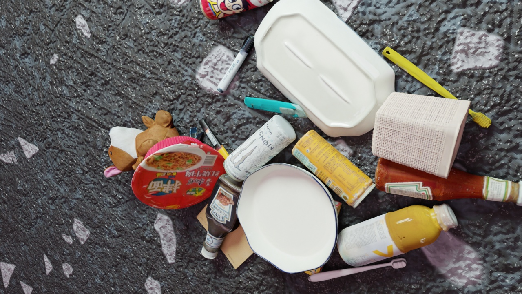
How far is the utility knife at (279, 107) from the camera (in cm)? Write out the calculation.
Edges: (244, 100), (305, 113)
Real span across the view ~ 11.5 cm
Span in the image = sqrt((305 - 244)**2 + (113 - 100)**2) = 62 px
Focal length ~ 370 px
Distance = focal length * real span / span in the image = 370 * 11.5 / 62 = 68.6 cm
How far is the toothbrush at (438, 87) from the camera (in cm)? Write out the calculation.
Edges: (383, 49), (490, 125)
Real span across the view ~ 19.7 cm
Span in the image = sqrt((490 - 383)**2 + (125 - 49)**2) = 131 px
Distance = focal length * real span / span in the image = 370 * 19.7 / 131 = 55.6 cm
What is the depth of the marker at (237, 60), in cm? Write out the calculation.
Edges: (253, 36), (219, 92)
Real span across the view ~ 12.8 cm
Span in the image = sqrt((253 - 219)**2 + (92 - 36)**2) = 66 px
Distance = focal length * real span / span in the image = 370 * 12.8 / 66 = 71.8 cm
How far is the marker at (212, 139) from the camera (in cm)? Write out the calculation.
Edges: (199, 120), (227, 157)
Real span across the view ~ 9.8 cm
Span in the image = sqrt((227 - 199)**2 + (157 - 120)**2) = 46 px
Distance = focal length * real span / span in the image = 370 * 9.8 / 46 = 78.8 cm
